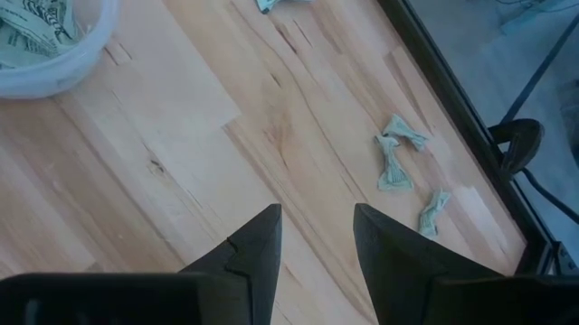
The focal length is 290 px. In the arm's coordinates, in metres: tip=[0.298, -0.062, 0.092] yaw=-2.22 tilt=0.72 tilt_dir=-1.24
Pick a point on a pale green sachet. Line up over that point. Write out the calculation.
Pale green sachet: at (394, 180)
Where the gripper would land: (236, 220)
Error right in the picture ≈ 0.150 m
Error up in the picture ≈ 0.040 m
Picture right, in the arm's axes = (cos(yaw), sin(yaw)) = (cos(-2.22), sin(-2.22)) = (-0.605, -0.797)
Picture up, in the arm's axes = (-sin(yaw), cos(yaw)) = (0.797, -0.605)
Move = error right * picture right + error up * picture up = 0.150 * (-0.605, -0.797) + 0.040 * (0.797, -0.605) = (-0.059, -0.144) m
New position = tip + move = (0.298, -0.062) + (-0.059, -0.144) = (0.239, -0.206) m
Length of the move = sqrt((-0.059)^2 + (-0.144)^2) = 0.156 m
Lined up already (within 0.02 m)? 0.156 >= 0.02, so no
